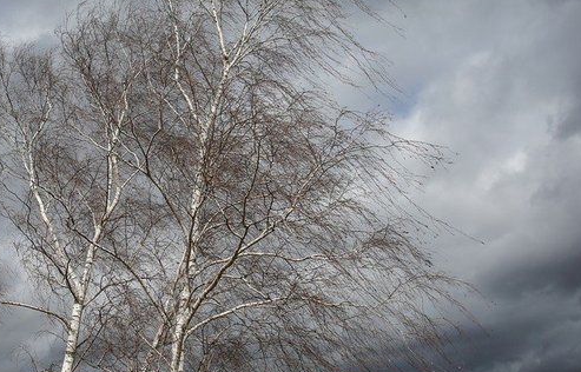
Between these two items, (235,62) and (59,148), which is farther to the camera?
(59,148)

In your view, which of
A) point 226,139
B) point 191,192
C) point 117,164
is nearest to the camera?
point 226,139

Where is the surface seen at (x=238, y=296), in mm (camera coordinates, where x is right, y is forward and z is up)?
(-625, 6305, -1272)

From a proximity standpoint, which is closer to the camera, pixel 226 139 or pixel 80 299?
pixel 226 139

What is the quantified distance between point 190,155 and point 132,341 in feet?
9.40

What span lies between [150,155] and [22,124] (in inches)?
129

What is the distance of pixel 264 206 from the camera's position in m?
5.41

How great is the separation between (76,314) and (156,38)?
13.1 ft

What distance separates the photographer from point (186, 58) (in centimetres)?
688

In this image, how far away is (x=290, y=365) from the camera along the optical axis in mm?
5670

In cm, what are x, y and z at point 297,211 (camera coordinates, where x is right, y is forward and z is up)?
(3, 528, -23)

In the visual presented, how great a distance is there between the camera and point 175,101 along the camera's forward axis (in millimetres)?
6804

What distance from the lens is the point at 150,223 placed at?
7.32 metres

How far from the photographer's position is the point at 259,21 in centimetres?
681

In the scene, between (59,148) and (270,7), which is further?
(59,148)

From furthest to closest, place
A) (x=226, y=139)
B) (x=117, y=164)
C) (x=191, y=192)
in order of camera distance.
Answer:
(x=117, y=164) → (x=191, y=192) → (x=226, y=139)

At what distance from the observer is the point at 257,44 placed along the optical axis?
6.76 metres

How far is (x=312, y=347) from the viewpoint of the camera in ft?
18.3

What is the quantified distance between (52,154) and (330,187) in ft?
16.3

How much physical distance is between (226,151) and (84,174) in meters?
3.78

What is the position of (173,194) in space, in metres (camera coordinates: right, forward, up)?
(-1.46, 6.60, -0.10)

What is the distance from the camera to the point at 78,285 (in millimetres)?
7417

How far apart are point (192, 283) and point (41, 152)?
3.92 meters
